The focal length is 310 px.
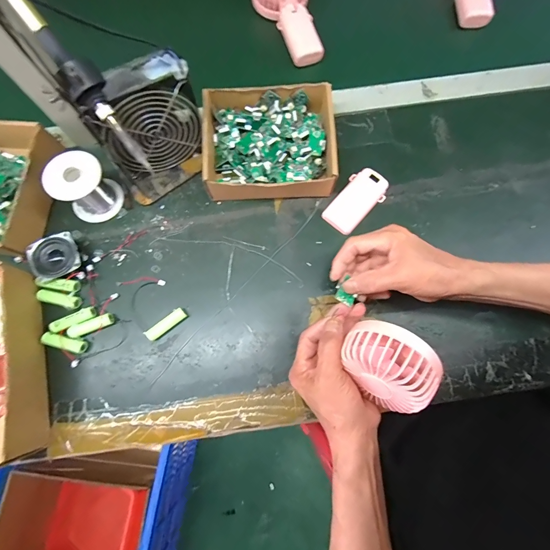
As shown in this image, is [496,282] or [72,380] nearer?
[496,282]

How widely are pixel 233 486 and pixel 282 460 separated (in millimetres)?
162

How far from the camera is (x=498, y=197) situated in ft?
1.37

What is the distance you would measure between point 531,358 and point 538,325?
4.3cm

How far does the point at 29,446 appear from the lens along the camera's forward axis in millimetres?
321

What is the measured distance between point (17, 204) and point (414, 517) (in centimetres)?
61.1

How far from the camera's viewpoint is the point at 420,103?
1.479 ft

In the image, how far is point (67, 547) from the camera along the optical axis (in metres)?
0.83

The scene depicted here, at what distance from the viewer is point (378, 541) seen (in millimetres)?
277

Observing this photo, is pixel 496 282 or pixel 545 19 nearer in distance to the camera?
pixel 496 282

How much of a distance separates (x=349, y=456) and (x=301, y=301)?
0.17 m

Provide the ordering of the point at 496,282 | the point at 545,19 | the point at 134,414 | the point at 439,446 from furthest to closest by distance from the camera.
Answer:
the point at 545,19 → the point at 439,446 → the point at 134,414 → the point at 496,282

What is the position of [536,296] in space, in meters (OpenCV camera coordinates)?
(0.258, 0.021, 0.305)

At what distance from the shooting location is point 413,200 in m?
0.42

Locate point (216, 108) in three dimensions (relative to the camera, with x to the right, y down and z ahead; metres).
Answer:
(-0.080, -0.228, 0.425)

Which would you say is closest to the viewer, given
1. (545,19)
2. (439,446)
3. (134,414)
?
(134,414)

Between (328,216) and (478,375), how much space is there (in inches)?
10.30

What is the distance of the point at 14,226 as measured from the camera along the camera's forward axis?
370 mm

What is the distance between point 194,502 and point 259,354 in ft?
2.71

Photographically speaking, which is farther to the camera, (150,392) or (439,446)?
(439,446)

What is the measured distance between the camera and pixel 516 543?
33.9cm

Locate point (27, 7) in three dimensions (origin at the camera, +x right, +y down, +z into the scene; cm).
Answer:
(-19.5, -21.1, 24.5)

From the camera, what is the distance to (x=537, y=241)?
0.40 m
